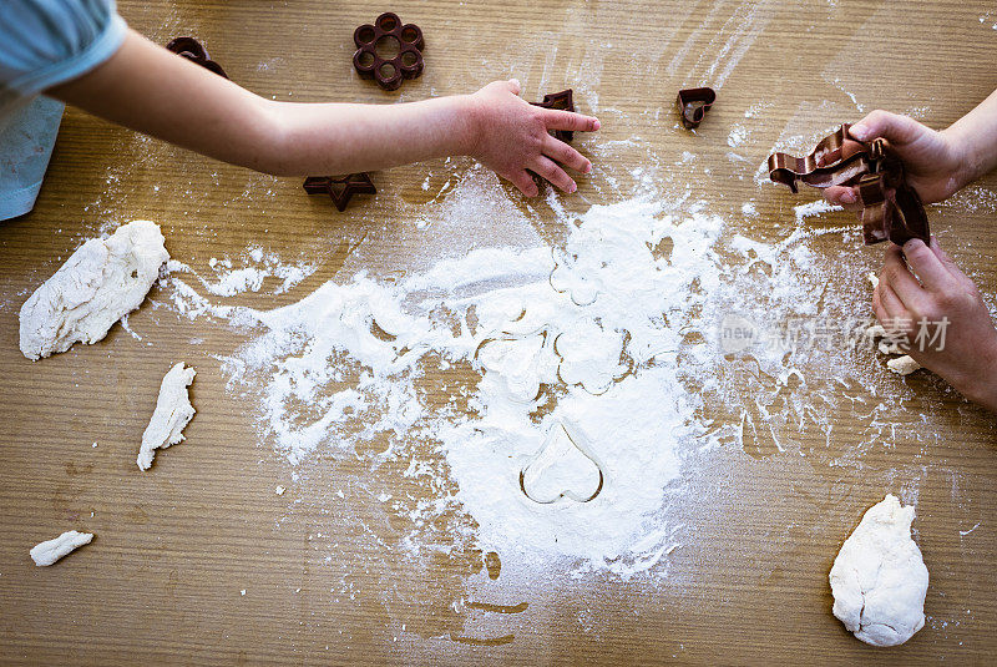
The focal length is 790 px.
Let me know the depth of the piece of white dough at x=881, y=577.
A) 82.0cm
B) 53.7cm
B) 53.7cm

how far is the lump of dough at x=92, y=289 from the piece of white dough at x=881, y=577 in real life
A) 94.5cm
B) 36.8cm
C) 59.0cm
C) 59.0cm

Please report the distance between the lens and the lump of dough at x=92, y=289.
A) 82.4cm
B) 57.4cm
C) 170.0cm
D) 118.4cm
B) 57.4cm

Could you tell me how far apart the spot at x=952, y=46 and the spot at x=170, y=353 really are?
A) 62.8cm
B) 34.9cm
A) 62.8cm

